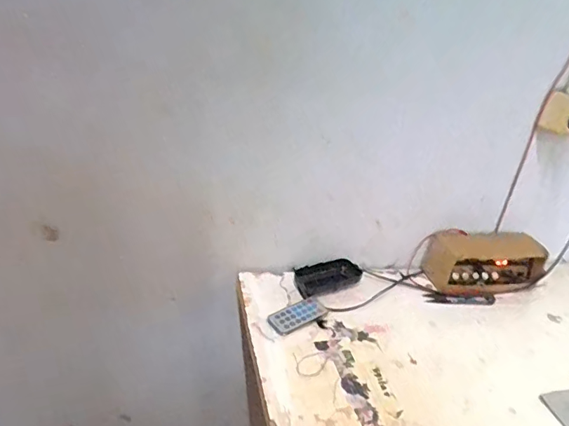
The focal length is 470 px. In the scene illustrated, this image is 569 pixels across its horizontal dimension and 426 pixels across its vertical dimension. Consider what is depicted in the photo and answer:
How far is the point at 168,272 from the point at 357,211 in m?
0.316

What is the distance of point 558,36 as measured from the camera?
0.664 meters

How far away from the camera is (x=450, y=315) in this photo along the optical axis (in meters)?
0.706

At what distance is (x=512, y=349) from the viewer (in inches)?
25.82

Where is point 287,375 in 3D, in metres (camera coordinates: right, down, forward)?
(0.003, 0.198, 0.575)

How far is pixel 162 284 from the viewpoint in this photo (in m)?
0.752

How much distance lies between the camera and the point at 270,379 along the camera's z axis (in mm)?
564

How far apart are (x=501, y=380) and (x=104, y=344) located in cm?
61.6

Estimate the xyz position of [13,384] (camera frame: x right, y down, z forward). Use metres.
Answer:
(-0.457, 0.289, 0.794)

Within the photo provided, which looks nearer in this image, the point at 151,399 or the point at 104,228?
the point at 104,228

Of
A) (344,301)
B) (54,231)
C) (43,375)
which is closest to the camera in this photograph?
(54,231)

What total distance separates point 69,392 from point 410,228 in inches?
25.92

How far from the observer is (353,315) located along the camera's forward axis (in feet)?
2.244

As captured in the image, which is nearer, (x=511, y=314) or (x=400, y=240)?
(x=511, y=314)

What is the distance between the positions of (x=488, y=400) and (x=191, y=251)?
448 millimetres

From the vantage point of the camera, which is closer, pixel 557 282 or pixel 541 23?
pixel 541 23

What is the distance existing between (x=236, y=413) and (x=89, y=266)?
1.391 feet

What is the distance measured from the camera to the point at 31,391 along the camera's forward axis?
0.806m

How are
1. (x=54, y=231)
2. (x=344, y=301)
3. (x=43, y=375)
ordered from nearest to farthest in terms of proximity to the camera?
1. (x=54, y=231)
2. (x=344, y=301)
3. (x=43, y=375)

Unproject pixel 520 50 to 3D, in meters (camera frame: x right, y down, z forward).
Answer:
(0.332, -0.230, 0.664)

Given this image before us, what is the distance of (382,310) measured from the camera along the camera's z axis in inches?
27.37

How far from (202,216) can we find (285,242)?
16.0cm

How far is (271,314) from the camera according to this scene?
0.670m
